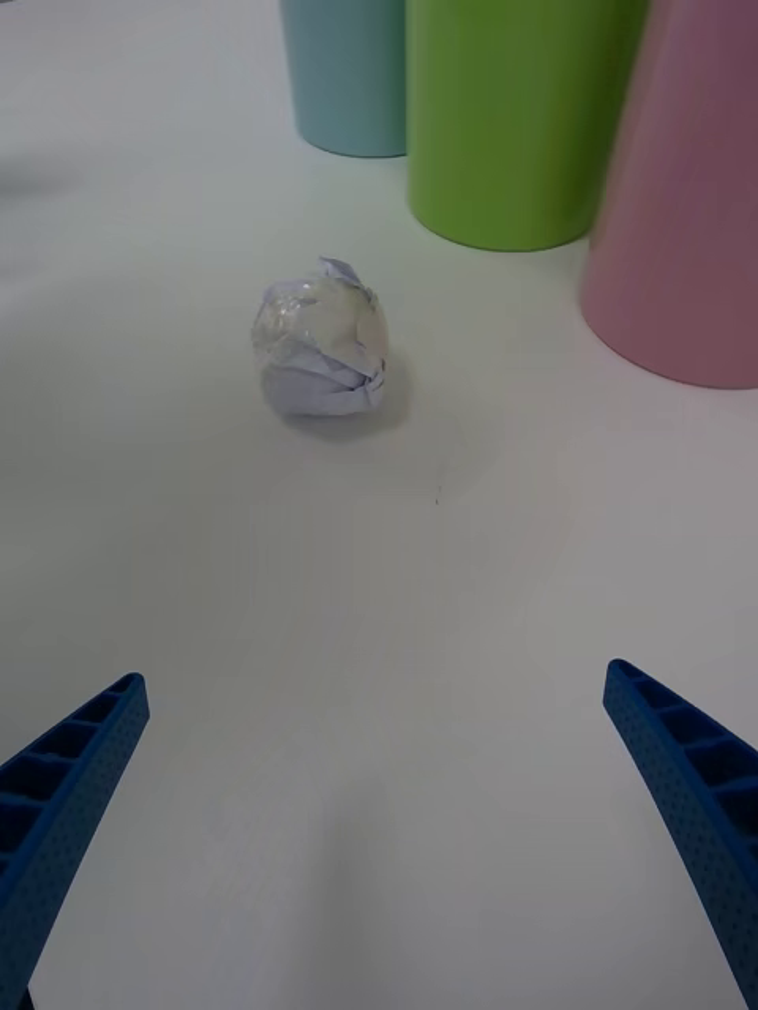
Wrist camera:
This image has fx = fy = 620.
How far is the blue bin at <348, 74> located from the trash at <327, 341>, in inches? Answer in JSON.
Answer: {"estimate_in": 12.2}
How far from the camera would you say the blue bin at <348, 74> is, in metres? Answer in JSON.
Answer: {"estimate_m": 0.474}
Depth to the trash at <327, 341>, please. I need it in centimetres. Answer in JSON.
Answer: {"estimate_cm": 29.9}
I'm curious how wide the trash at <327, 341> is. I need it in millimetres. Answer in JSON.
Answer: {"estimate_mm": 70}
